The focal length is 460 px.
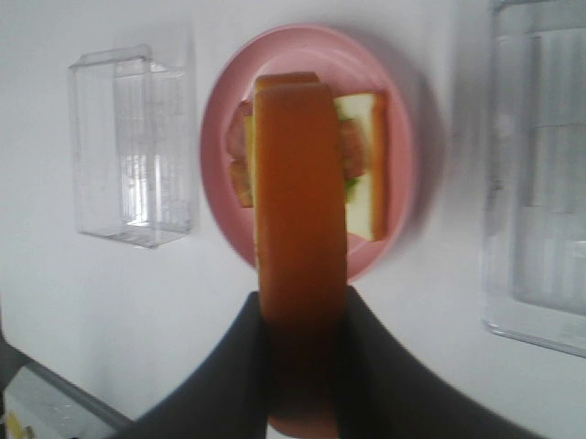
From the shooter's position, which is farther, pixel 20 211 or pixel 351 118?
pixel 20 211

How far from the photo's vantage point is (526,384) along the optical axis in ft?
0.991

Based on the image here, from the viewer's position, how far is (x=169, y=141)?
485 mm

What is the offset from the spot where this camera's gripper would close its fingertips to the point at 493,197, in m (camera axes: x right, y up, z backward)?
(0.133, 0.035, -0.186)

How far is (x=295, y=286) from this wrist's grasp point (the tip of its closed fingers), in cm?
2.9

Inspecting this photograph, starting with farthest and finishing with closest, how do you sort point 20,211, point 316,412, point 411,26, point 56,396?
point 56,396
point 20,211
point 411,26
point 316,412

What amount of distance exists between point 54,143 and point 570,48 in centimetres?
59.9

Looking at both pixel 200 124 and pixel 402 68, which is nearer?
pixel 402 68

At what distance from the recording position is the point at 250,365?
8.2 cm

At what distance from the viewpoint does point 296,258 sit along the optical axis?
0.094 metres

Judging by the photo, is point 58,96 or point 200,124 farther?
point 58,96

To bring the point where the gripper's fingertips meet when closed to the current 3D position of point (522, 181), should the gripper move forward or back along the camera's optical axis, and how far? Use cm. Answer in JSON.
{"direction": "forward", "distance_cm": 17.5}

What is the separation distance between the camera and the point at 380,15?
342mm

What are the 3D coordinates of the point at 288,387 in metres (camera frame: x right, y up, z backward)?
(-0.001, -0.040, -0.100)

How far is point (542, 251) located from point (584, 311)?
4.1cm

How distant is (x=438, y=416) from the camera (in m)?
0.064

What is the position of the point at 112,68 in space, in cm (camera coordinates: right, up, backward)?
(-19.9, 14.9, -50.8)

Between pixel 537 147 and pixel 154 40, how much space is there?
0.384 m

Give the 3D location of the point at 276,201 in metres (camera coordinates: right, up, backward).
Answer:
(-0.003, 0.000, -0.093)

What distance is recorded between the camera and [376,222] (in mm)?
329

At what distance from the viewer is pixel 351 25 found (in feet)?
1.168

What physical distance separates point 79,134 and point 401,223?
1.289 feet

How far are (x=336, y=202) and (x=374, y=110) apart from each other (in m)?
0.245

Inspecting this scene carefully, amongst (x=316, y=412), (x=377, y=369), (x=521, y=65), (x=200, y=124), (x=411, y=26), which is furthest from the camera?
(x=200, y=124)

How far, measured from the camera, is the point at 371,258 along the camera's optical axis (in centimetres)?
33.8

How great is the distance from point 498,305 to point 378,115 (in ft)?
0.500

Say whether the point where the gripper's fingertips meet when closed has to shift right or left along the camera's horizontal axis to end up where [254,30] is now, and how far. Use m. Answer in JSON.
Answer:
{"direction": "left", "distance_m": 0.035}
